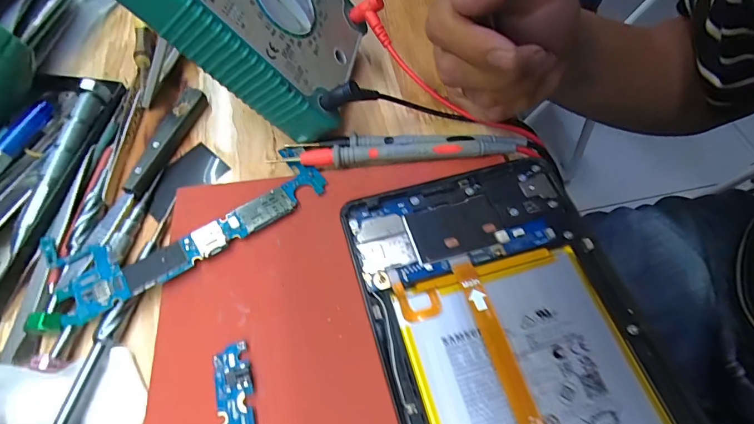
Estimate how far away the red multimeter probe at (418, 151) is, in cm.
23.8
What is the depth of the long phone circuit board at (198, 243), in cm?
21.5
